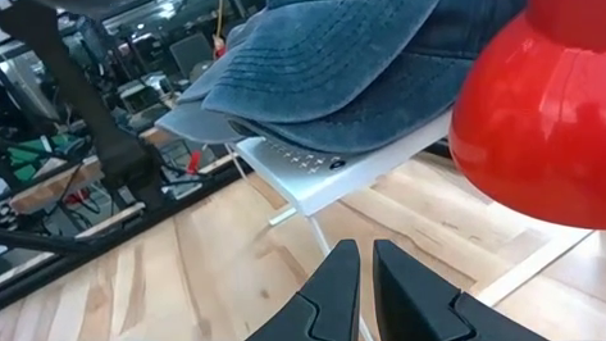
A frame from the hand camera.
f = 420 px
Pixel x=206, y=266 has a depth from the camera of 0.546 m.
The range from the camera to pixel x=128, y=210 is 0.810 m.
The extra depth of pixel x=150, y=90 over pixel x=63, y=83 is 2.337 m.
